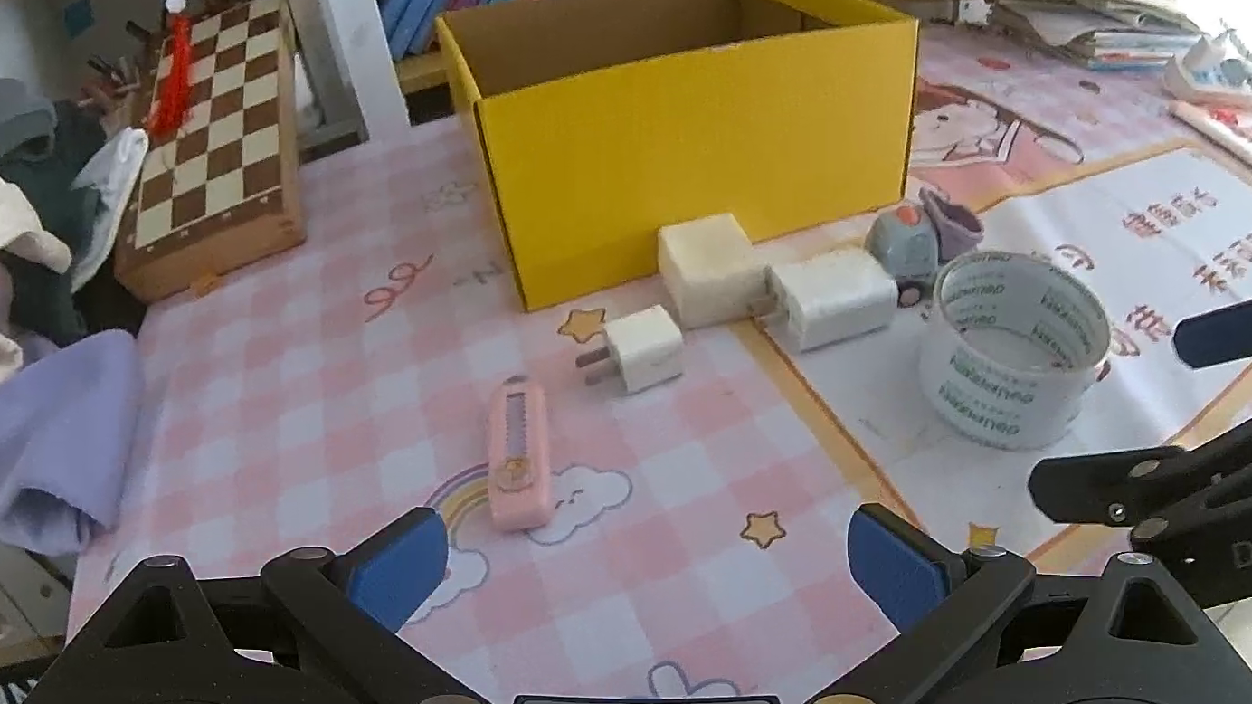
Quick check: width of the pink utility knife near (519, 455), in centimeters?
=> It measures about 2.5 centimeters.
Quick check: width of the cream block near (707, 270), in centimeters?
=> It measures about 5.1 centimeters.
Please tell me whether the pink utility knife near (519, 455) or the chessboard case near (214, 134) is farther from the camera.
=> The chessboard case is the more distant one.
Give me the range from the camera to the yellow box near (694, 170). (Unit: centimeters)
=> Close to 32.3 centimeters.
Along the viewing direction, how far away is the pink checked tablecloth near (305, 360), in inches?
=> The depth is 13.2 inches.
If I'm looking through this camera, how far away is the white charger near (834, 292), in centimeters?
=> Its depth is about 29.4 centimeters.
